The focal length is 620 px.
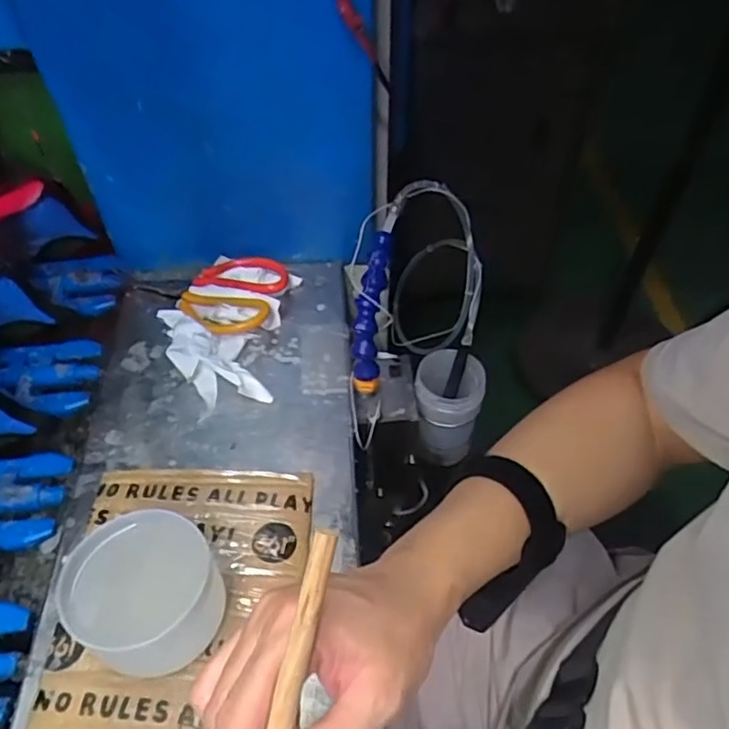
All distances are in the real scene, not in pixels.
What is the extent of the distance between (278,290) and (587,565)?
15.64 inches

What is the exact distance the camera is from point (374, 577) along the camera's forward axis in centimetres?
30.7

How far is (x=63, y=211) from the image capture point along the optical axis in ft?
2.433

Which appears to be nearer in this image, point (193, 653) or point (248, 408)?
point (193, 653)

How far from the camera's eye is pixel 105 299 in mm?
739

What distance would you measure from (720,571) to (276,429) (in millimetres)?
369

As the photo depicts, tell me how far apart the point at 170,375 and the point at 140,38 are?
0.295 m

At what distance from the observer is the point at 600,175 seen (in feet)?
3.750

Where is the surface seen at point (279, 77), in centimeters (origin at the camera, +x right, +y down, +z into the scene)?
(-7.6, -25.7, 55.3)

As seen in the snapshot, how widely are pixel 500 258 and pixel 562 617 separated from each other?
955 mm

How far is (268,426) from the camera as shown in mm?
565

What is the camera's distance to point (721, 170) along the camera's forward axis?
1.267 meters

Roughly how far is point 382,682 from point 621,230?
126.7cm

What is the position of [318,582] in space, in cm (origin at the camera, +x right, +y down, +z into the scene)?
(-1.9, 8.8, 25.0)

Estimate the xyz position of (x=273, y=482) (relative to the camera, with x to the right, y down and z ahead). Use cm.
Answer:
(-7.5, 9.8, 51.3)

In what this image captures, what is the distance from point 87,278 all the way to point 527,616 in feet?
2.004

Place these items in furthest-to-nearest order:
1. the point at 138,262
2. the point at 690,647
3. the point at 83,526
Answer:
the point at 138,262 > the point at 83,526 > the point at 690,647

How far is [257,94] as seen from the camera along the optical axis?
22.61 inches

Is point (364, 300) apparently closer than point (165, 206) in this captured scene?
Yes

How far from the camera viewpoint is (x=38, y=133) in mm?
625

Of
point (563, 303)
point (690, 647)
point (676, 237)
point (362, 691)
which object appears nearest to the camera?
point (362, 691)

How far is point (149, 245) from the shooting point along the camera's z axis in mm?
698
